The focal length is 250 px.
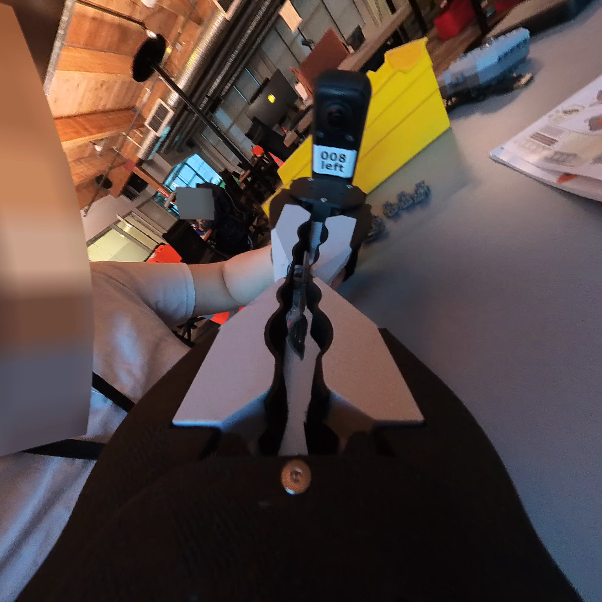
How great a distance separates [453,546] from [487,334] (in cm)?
14.5

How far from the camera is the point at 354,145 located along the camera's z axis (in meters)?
0.223

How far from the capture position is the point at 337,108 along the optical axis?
19.8 centimetres

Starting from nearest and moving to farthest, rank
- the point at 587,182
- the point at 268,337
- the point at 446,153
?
the point at 268,337
the point at 587,182
the point at 446,153

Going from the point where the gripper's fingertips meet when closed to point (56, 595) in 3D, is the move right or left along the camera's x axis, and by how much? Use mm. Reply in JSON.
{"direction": "left", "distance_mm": 35}

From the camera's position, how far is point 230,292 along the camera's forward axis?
0.469 meters

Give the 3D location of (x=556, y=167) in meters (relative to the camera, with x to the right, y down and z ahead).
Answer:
(0.183, -0.096, 0.181)

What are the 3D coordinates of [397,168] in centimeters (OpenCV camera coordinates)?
(14.3, -19.7, 37.5)

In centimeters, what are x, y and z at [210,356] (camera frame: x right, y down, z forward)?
(-3.0, 1.8, 8.3)

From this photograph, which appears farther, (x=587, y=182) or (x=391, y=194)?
(x=391, y=194)

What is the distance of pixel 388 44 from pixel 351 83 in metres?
1.616

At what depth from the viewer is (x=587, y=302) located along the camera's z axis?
130mm

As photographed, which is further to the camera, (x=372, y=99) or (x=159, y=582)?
(x=372, y=99)

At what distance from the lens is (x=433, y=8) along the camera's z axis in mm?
3467

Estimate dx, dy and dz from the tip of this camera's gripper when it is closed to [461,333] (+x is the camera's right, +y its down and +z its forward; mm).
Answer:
(107, 34, 13)

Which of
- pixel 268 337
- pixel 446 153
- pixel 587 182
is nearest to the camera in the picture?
pixel 268 337

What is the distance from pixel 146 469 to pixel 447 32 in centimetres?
463.2

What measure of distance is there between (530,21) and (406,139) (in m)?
0.195

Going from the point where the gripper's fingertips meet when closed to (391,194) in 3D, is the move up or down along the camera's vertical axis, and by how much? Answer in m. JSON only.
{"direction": "up", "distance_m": 0.134}

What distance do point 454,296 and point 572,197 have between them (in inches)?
3.74

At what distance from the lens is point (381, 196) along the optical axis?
36.5 cm

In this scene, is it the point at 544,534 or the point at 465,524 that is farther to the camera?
the point at 544,534

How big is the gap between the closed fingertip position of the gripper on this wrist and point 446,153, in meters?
0.290

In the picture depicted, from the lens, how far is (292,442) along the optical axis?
8.36 inches

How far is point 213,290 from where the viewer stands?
1.536 feet

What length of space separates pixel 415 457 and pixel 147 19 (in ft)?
21.738

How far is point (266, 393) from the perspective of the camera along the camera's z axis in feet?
0.233
